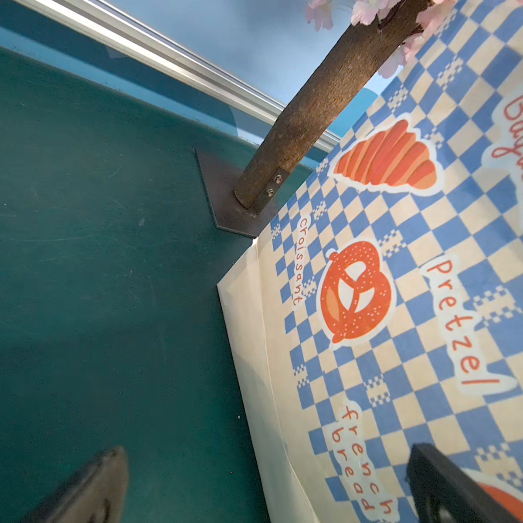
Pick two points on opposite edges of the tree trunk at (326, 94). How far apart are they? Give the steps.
Real size ≈ 4.9 cm
Endpoints: (308, 79), (343, 109)
Size in the image = √((343 - 308)² + (109 - 79)²) = 46 px
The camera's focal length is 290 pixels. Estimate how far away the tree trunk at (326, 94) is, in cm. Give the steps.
Depth = focal length × real size / size in the image = 290 × 4.9 / 46 = 30.9 cm
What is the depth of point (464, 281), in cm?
12.3
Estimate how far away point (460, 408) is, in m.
0.11
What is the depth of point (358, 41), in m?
0.29
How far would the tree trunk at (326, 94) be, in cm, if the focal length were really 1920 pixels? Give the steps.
Depth = focal length × real size / size in the image = 1920 × 4.9 / 46 = 204.5 cm
